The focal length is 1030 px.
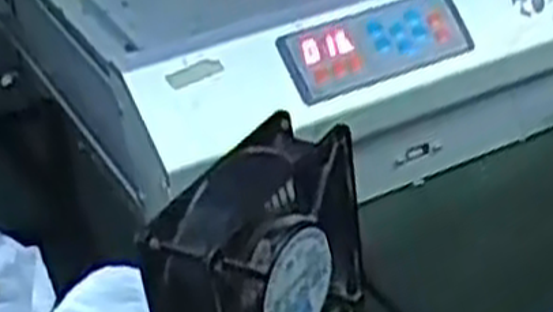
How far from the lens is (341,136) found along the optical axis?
0.473 m

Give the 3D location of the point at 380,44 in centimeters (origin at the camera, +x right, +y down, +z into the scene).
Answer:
(5.9, -6.3, 57.9)

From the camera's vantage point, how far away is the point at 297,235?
47.3 cm

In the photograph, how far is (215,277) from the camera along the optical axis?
424mm

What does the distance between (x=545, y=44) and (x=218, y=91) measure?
0.200 m

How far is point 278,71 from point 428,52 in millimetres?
100

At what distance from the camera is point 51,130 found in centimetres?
76.5

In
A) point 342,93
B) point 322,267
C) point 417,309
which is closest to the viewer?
point 322,267

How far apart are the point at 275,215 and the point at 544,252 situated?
313mm

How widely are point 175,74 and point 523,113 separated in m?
0.226

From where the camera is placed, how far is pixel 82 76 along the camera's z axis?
0.650m

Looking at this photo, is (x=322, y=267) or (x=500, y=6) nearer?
(x=322, y=267)

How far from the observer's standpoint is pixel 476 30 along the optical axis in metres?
0.597

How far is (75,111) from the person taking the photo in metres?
0.708

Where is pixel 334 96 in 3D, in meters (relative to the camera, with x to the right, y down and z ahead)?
(0.032, -0.033, 0.567)

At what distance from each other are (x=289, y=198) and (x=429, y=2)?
18.2 centimetres

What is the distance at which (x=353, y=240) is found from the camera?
51.8 cm

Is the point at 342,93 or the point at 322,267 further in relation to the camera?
the point at 342,93

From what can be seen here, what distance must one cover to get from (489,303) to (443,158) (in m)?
0.144

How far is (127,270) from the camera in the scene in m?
0.585

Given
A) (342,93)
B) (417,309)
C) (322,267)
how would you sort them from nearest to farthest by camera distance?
1. (322,267)
2. (342,93)
3. (417,309)

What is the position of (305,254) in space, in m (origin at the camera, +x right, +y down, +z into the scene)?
(0.014, 0.046, 0.480)
